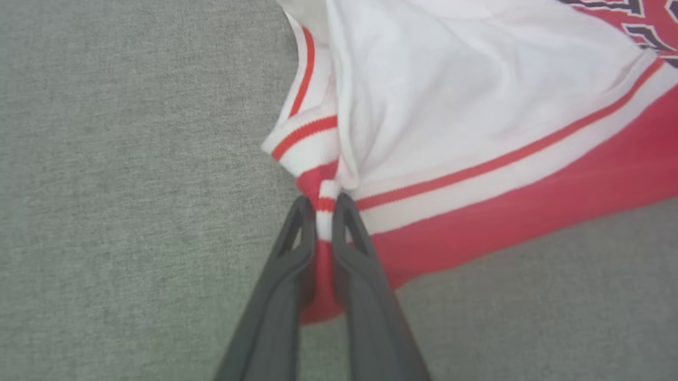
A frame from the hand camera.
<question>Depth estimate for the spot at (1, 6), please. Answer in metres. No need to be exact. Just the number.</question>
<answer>0.18</answer>
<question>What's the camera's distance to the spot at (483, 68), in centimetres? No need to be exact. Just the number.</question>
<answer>13</answer>
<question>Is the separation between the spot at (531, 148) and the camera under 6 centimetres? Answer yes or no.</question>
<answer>No</answer>
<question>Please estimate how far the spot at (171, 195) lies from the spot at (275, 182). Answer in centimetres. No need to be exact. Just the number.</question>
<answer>4</answer>
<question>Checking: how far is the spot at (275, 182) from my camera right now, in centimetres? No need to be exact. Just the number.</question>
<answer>15</answer>
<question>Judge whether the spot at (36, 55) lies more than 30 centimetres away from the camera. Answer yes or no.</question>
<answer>No</answer>
